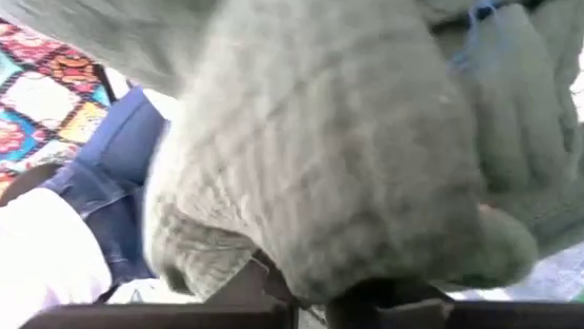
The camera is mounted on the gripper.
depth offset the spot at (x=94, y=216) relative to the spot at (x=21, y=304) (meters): 0.130
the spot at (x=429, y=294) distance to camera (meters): 0.060
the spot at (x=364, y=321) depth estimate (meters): 0.063
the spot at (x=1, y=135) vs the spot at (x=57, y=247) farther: spot at (x=1, y=135)
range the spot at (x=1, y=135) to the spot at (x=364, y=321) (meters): 2.456
